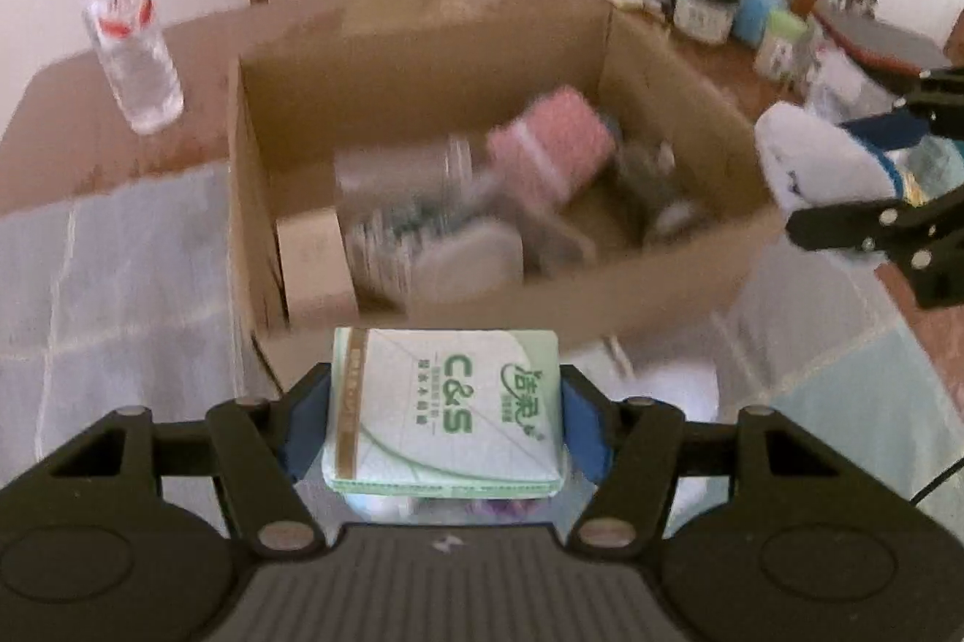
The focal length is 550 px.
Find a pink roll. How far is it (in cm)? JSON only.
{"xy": [556, 145], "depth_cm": 35.2}
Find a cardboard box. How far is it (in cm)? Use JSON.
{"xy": [418, 60], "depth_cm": 36.6}
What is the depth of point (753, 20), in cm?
54.9
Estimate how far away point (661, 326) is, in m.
0.313
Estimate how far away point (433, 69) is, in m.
0.376
